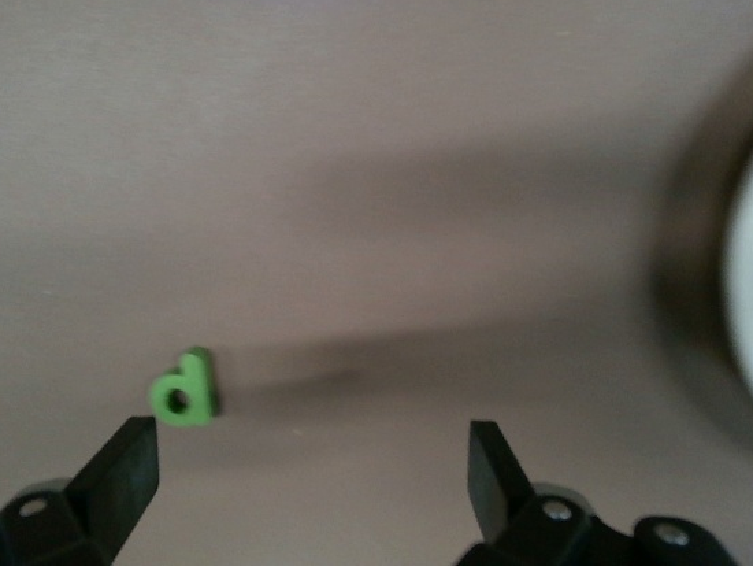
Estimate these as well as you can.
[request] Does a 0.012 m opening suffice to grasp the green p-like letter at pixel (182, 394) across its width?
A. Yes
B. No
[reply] B
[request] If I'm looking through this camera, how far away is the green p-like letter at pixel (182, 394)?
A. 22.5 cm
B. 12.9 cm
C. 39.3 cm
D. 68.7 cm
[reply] A
